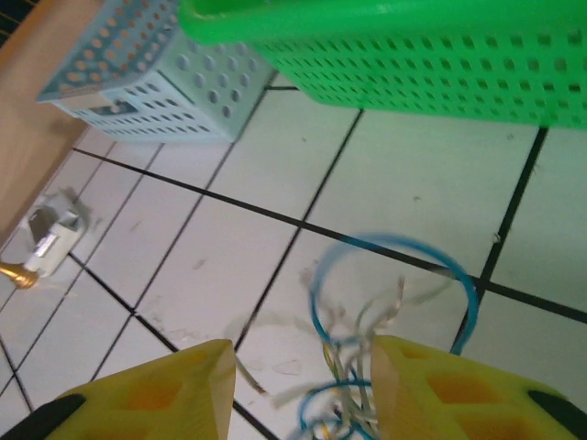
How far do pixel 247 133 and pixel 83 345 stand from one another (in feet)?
0.66

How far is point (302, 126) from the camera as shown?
250 mm

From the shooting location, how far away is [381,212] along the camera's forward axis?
0.19 meters

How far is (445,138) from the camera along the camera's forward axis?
18.6 centimetres

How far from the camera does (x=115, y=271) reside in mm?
290

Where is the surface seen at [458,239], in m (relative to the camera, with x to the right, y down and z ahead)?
(0.073, 0.007, 0.160)

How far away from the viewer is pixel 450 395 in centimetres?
7.2

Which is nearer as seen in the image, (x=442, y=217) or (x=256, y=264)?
(x=442, y=217)

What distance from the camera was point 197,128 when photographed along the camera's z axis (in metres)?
0.28

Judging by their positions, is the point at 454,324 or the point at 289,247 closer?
the point at 454,324

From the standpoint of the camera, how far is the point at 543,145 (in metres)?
0.16

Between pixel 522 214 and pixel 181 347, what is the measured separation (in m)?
0.19

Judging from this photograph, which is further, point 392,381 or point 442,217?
point 442,217

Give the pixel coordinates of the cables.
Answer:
[390,240]

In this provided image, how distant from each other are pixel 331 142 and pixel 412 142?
5.2 centimetres

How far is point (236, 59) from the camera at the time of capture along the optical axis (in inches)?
10.23

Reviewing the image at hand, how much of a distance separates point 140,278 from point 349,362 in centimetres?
17.7

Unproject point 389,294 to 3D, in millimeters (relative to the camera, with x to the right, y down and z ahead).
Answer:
(44, 32, 165)
